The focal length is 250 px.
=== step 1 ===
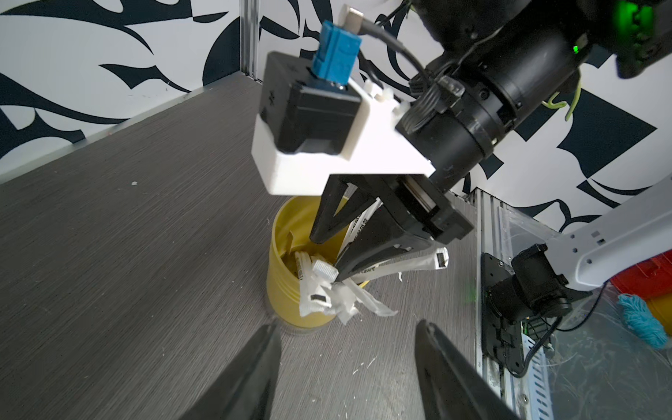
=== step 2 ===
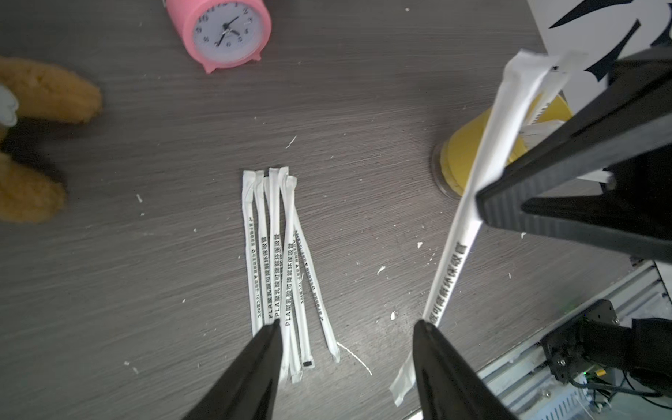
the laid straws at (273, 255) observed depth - 0.307 metres
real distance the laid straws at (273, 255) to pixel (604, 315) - 0.608 metres
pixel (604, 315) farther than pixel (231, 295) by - 0.151 metres
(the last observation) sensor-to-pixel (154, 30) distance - 0.317 metres
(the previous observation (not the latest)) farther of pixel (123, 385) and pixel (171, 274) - Pixel (171, 274)
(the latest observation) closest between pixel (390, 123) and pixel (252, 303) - Pixel (252, 303)
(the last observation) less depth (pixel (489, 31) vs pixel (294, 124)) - Pixel (294, 124)
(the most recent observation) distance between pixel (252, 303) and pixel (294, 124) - 0.229 metres
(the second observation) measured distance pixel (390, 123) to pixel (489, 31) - 0.367 metres
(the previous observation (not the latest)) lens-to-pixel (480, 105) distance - 0.129 metres
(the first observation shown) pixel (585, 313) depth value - 0.519 metres
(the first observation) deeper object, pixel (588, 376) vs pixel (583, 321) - Pixel (583, 321)
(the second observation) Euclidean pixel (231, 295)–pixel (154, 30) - 0.333 metres
